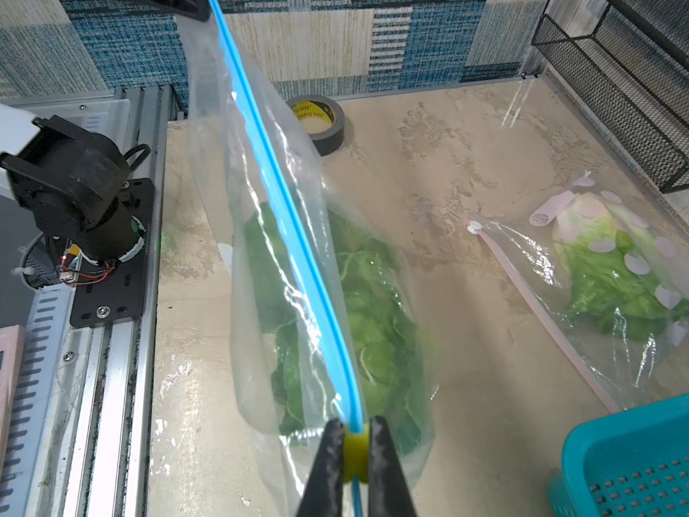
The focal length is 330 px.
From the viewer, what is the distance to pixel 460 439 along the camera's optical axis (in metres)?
0.330

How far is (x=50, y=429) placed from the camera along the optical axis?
0.325 m

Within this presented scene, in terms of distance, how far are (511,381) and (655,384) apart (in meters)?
0.168

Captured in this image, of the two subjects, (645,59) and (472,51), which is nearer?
(645,59)

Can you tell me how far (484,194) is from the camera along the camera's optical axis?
497 millimetres

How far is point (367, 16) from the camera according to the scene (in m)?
0.574

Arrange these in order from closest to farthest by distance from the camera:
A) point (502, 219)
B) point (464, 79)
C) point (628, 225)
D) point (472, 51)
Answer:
point (628, 225) → point (502, 219) → point (472, 51) → point (464, 79)

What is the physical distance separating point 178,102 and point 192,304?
40.7 cm

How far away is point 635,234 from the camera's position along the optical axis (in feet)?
1.236

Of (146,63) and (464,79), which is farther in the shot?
(464,79)

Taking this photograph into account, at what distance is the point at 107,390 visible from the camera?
1.135 ft

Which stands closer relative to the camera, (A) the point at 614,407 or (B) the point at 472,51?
(A) the point at 614,407

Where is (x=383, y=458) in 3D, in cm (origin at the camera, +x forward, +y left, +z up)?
(8.0, -0.9, -4.5)

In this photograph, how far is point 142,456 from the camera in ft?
1.050

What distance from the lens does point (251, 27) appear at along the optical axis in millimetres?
551

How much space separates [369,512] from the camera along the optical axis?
0.072 meters

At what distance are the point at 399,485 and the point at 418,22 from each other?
703 mm

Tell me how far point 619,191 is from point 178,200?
0.666m

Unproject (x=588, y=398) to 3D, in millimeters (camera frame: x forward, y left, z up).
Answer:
(356, -266, -141)

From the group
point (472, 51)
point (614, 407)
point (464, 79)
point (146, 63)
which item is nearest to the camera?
point (614, 407)

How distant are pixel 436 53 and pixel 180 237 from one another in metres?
0.574

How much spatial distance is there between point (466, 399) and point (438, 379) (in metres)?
0.033

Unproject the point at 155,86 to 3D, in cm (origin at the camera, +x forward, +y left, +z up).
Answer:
(59.5, 33.3, 28.3)
